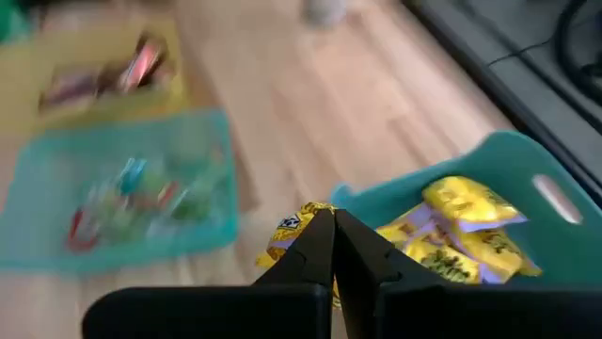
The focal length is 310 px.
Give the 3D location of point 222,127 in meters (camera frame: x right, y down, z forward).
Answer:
(-0.085, -0.042, 0.305)

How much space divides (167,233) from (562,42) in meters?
2.191

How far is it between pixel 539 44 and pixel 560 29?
0.479 ft

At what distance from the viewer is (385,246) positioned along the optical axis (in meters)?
0.075

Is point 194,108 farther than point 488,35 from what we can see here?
No

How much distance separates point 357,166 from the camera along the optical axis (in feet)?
1.144

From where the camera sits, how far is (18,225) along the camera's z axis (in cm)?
25.5

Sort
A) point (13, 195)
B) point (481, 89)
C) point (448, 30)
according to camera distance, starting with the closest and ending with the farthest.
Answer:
1. point (13, 195)
2. point (481, 89)
3. point (448, 30)

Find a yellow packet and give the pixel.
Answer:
[293, 229]

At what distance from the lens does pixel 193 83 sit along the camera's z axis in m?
0.404

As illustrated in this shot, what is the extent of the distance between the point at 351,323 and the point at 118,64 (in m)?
0.436

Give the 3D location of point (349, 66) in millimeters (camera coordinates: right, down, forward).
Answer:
(60, -145, 427)

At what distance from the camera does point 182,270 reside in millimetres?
288

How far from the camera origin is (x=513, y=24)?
1.786 meters

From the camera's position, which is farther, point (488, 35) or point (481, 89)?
point (488, 35)

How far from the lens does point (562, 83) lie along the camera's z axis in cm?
156.3

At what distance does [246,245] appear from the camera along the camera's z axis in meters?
0.301

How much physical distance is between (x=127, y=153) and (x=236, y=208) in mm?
128
